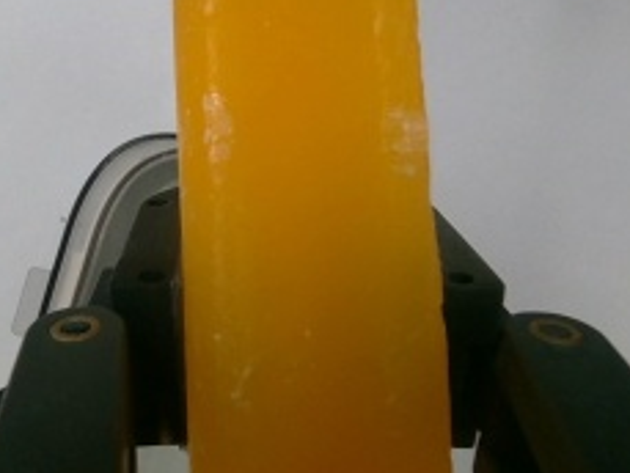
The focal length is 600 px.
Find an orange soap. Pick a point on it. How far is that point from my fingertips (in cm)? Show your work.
Where the fingertips would meet: pixel (295, 263), depth ≈ 11.2 cm
Orange soap: pixel (317, 375), depth ≈ 7.4 cm
Forward = object depth − fingertip depth = 7.4 − 11.2 = -3.8 cm
Right of the fingertips ≈ -0.1 cm
Down from the fingertips ≈ 1.3 cm
Straight-line distance = √(forward² + right² + down²) = √((-3.8)² + (-0.1)² + 1.3²) = 4.0 cm
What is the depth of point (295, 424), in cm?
7.4
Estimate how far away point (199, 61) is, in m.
0.079
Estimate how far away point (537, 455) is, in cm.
6.4
